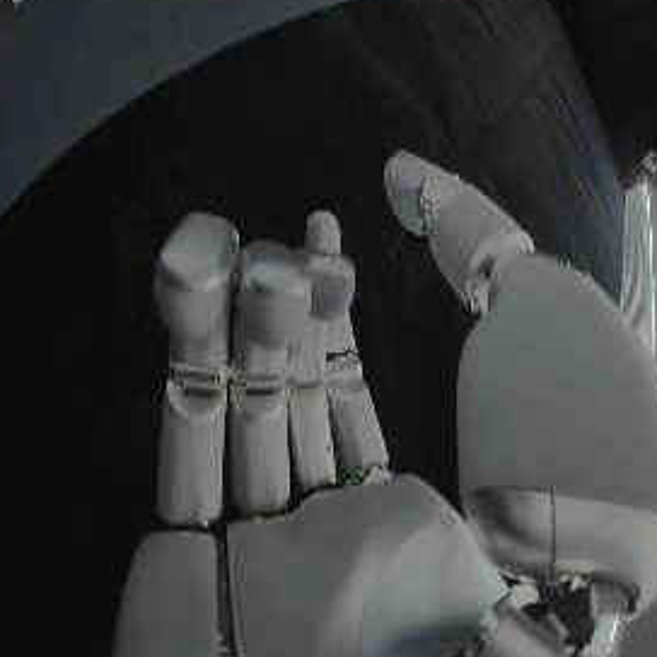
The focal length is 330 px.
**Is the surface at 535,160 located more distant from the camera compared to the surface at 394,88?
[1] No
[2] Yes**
2

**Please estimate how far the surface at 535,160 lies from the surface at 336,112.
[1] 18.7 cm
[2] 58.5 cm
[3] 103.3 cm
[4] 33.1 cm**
3

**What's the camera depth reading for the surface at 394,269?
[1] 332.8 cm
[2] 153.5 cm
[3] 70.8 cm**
3

